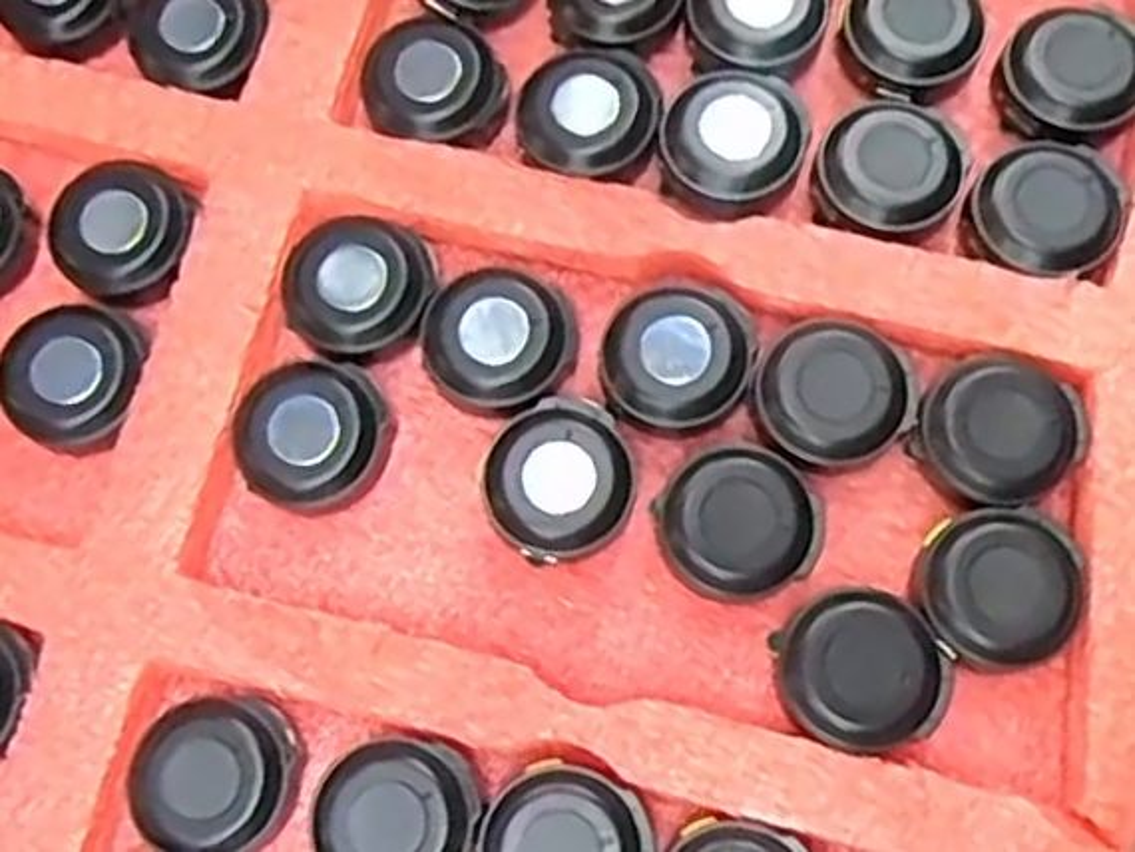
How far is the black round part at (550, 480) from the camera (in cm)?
23.5
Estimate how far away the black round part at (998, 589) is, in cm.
22.6
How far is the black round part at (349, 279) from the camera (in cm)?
24.6
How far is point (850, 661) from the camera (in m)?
0.215
